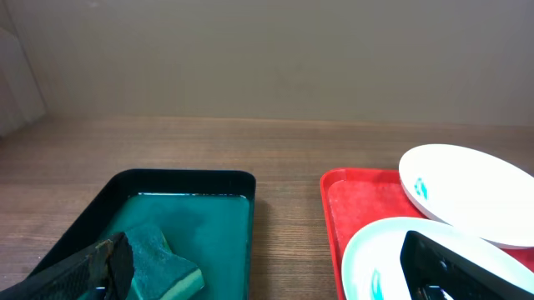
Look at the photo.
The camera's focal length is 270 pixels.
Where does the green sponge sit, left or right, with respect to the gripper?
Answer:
The green sponge? left.
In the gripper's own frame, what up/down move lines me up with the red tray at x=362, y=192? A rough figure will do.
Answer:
For the arm to point straight at the red tray at x=362, y=192, its up/down shift in gripper coordinates is 6 inches down.
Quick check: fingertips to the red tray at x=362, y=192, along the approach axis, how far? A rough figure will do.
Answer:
10 inches along the approach axis.
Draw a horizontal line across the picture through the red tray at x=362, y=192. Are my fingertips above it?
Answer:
No.
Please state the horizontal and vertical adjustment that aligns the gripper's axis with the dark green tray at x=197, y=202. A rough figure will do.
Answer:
The in-plane displacement from the gripper axis to the dark green tray at x=197, y=202 amounts to 4 inches to the left and 6 inches down.
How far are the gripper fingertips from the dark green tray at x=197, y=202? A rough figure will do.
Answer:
The fingertips are 11 inches from the dark green tray at x=197, y=202.
